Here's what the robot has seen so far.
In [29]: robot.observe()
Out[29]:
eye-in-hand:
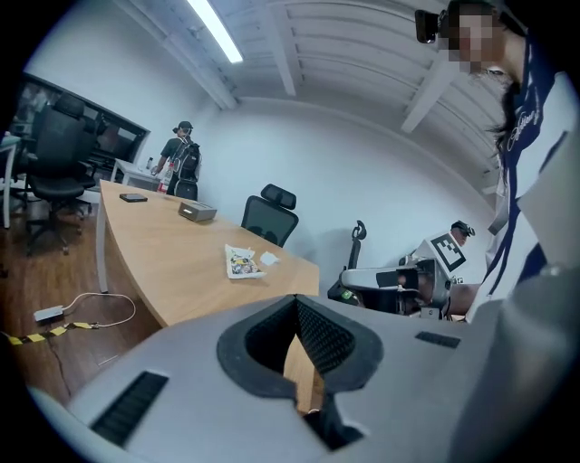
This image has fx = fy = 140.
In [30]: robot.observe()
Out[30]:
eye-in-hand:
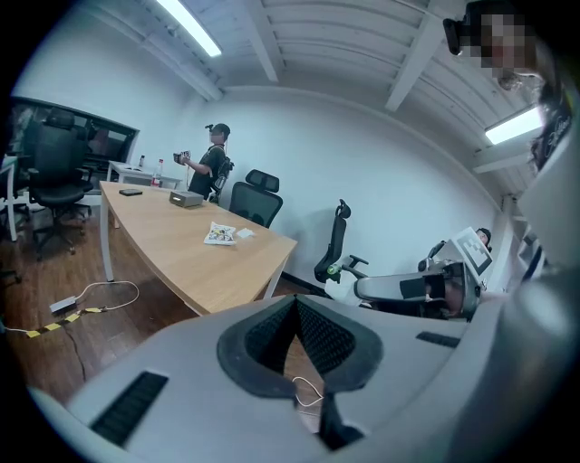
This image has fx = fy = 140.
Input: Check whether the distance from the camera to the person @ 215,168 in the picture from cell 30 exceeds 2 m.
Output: nope
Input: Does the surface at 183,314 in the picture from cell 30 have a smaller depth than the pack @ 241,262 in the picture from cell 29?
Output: nope
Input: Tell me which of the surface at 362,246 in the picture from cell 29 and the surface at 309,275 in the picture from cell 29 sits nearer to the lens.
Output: the surface at 309,275 in the picture from cell 29
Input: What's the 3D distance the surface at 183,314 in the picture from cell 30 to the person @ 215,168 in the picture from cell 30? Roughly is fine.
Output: 1.5 m
